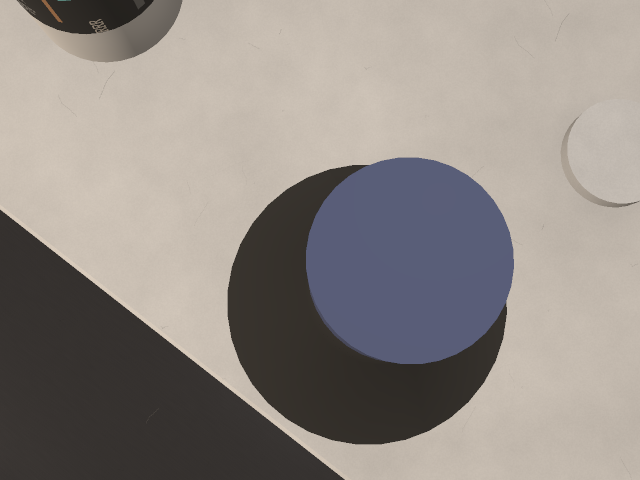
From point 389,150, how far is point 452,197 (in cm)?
31.1

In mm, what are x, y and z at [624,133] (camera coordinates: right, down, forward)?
(145, -51, 427)

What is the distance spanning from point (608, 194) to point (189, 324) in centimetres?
20.8

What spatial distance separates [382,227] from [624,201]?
323 millimetres

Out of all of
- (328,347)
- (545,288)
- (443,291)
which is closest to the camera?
(443,291)

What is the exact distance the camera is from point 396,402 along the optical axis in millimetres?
212

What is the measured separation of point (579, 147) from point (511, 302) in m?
0.08

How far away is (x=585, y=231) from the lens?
1.422 ft

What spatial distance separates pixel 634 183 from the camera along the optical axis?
424mm

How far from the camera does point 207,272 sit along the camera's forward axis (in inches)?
16.96

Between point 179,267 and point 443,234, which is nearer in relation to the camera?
point 443,234

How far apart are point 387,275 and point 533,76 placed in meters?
0.34

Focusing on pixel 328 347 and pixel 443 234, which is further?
pixel 328 347

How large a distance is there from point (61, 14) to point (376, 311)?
298 mm

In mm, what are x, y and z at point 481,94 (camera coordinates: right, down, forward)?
(80, -72, 442)

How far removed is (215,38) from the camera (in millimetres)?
445

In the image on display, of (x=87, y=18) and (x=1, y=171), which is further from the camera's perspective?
(x=1, y=171)

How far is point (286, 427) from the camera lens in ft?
1.38

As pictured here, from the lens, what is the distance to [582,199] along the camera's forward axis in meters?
0.43

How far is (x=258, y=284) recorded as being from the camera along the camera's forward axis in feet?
0.72

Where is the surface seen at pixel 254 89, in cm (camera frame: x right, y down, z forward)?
(-3.2, -7.4, 44.2)

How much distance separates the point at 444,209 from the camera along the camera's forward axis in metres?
0.13

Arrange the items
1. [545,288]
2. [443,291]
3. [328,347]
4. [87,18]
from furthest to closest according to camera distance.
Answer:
[545,288] → [87,18] → [328,347] → [443,291]
